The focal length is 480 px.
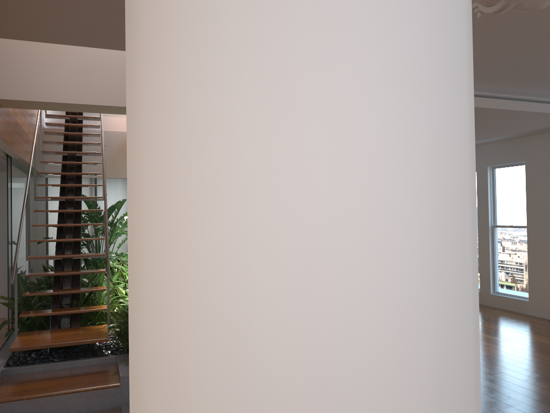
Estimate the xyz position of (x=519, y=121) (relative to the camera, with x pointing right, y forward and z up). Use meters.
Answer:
(2.58, 5.03, 0.90)

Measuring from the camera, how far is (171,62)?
35cm

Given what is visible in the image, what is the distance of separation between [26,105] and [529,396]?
5029mm

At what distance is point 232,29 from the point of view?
1.07 ft

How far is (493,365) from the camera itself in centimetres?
489

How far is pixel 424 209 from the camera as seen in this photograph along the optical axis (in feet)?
1.10

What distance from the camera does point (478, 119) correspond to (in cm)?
487

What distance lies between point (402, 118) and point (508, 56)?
368 cm

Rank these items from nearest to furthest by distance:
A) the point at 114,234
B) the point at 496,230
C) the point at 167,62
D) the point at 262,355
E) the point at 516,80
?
the point at 262,355
the point at 167,62
the point at 516,80
the point at 114,234
the point at 496,230

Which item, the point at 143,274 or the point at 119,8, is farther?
the point at 119,8

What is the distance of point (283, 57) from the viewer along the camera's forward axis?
32 cm

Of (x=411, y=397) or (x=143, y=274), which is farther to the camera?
(x=143, y=274)

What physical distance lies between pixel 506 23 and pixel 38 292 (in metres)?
4.62

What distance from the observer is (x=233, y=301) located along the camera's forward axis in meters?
0.32

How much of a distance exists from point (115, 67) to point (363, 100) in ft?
14.4

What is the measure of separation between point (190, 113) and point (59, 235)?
5739 millimetres

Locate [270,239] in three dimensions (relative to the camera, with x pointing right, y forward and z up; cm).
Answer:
(0, 32, -2)

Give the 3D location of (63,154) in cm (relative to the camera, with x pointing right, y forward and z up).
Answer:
(-296, 666, 72)

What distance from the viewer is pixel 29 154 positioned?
19.6 ft

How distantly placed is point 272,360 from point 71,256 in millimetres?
5317

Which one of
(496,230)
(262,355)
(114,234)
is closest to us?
(262,355)

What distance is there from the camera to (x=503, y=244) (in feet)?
25.5

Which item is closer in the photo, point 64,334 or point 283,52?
point 283,52
